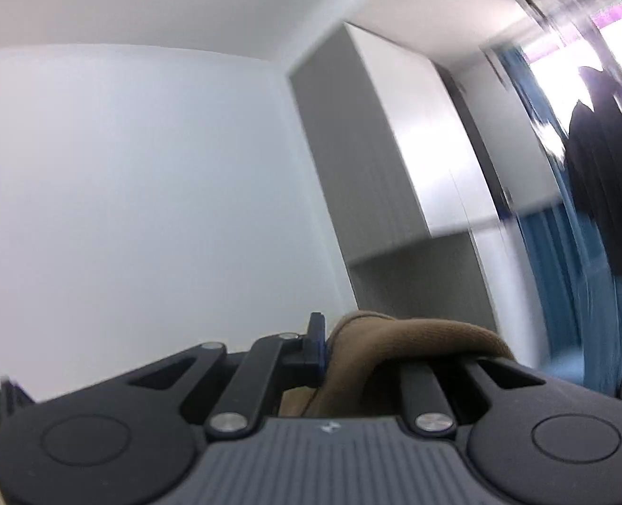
<question>Roughly how far is the point at (455, 197) from the point at (90, 371) in the actual scene?
A) 15.3 feet B) 5.7 feet C) 9.4 feet D) 3.5 feet</question>
<answer>B</answer>
<question>What's the depth of the point at (389, 301) in this frame?
A) 6.2 feet B) 0.9 feet C) 3.3 feet D) 1.7 feet</question>
<answer>A</answer>
<question>How far is the point at (82, 76) from where the picture was taken?
A) 5.6 feet B) 3.6 feet</question>
<answer>B</answer>
